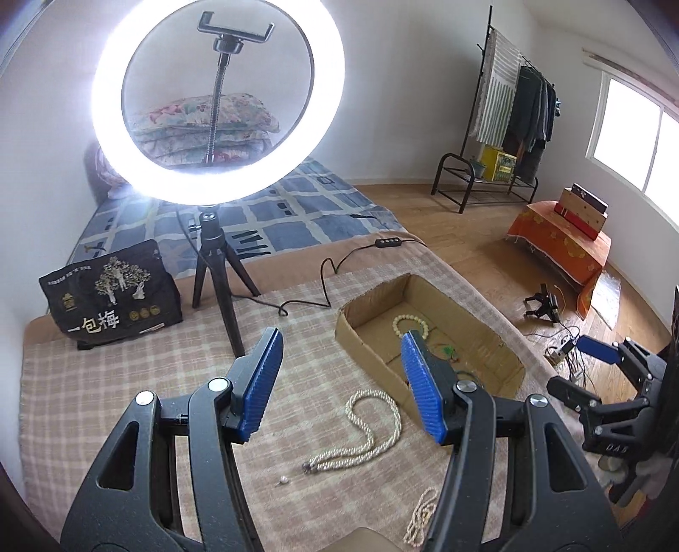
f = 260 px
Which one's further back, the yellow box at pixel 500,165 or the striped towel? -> the yellow box
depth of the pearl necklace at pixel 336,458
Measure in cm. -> 24.5 centimetres
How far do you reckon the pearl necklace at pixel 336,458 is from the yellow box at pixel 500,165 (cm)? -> 226.8 centimetres
